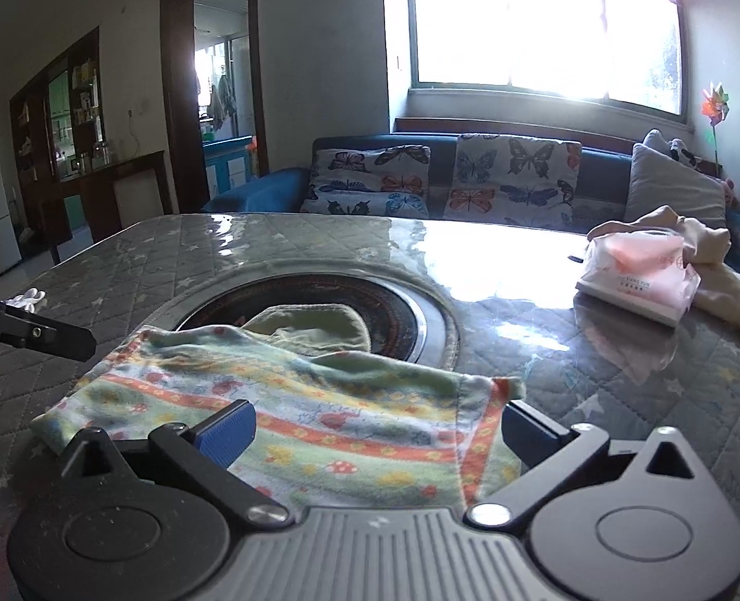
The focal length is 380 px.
closer: the patterned cloth at (296, 392) or the spot at (403, 470):
spot at (403, 470)
closer to camera (the spot at (164, 81) vs the olive-green garment at (317, 320)):
olive-green garment at (317, 320)
the spot at (124, 142) distance to camera (m):
2.42
viewer distance to the spot at (685, 327) (m):
0.29
estimated depth of the spot at (319, 115) (m):
1.98
direct distance the olive-green garment at (317, 320)–the patterned cloth at (296, 392) (m):
0.10
